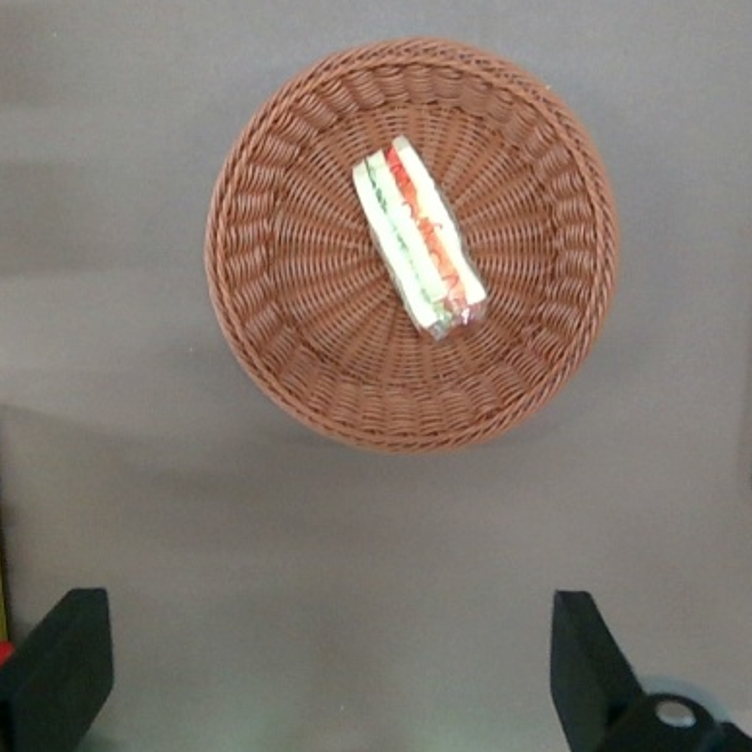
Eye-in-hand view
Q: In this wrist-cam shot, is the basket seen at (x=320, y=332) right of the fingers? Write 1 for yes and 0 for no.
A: 0
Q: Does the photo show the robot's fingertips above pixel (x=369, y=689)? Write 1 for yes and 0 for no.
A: 1.
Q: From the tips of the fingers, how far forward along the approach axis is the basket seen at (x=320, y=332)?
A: Approximately 0.435 m.
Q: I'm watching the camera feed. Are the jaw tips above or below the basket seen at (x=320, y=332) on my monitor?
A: Below.
